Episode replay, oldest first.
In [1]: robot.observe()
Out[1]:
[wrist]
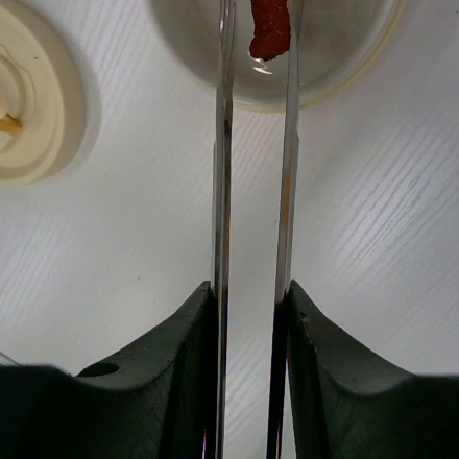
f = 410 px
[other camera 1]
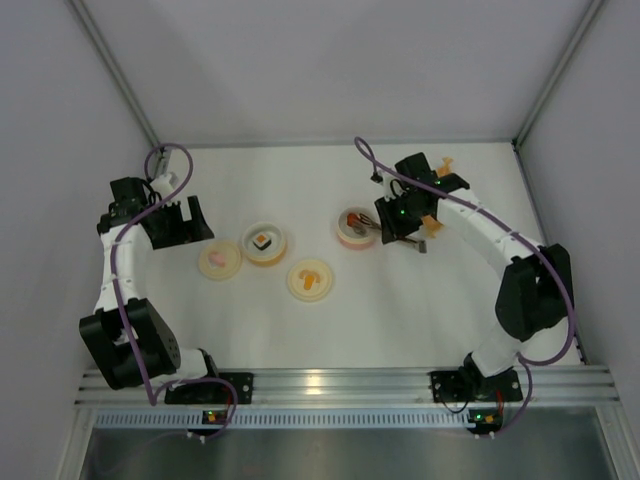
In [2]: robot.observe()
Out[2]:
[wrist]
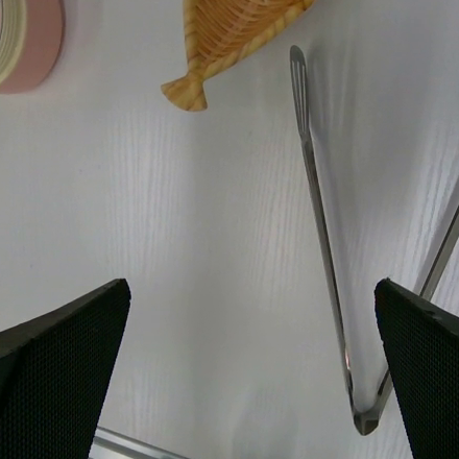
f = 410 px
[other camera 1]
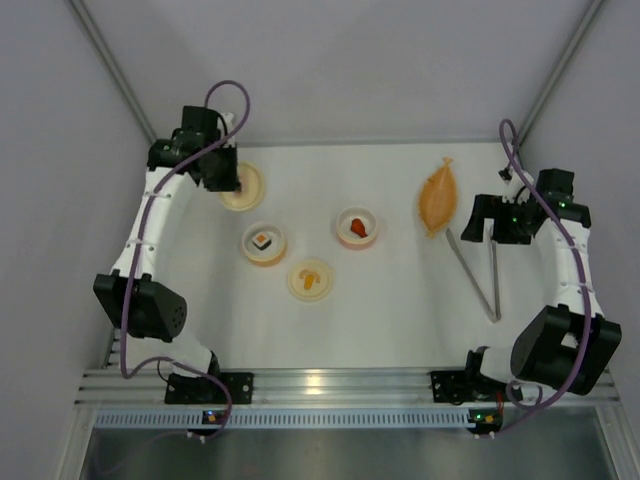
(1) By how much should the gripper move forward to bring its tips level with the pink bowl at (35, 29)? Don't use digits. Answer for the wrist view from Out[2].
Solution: twenty-one centimetres
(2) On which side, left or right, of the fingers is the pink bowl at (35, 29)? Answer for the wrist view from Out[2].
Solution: left
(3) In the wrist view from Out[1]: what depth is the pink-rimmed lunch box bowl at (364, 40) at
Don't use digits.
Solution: seventeen centimetres
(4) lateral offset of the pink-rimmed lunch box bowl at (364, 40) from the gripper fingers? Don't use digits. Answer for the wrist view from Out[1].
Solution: five centimetres right
